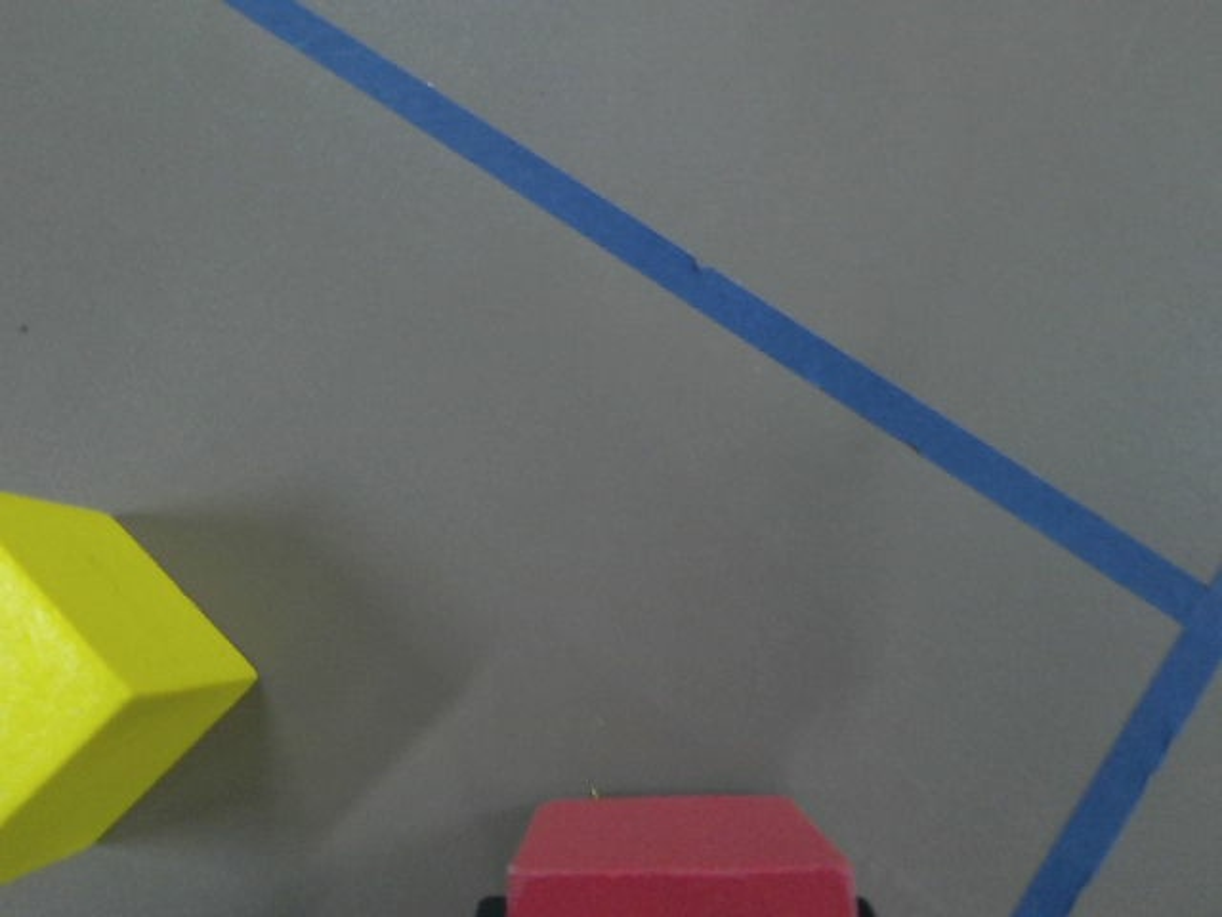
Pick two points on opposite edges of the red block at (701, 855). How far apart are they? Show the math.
Physical size ~ 5.3 cm
Opposite edges: (516, 855), (844, 855)
Size in pixels = 844 - 516 = 328 px
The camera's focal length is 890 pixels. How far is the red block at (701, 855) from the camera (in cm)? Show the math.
Depth = focal length * physical size / size in pixels = 890 * 5.3 / 328 = 14.4 cm
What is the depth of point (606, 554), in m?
0.19
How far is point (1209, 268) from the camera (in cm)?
19.6
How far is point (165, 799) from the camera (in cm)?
18.7
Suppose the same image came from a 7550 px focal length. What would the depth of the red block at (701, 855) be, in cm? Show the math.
Depth = focal length * physical size / size in pixels = 7550 * 5.3 / 328 = 122.0 cm
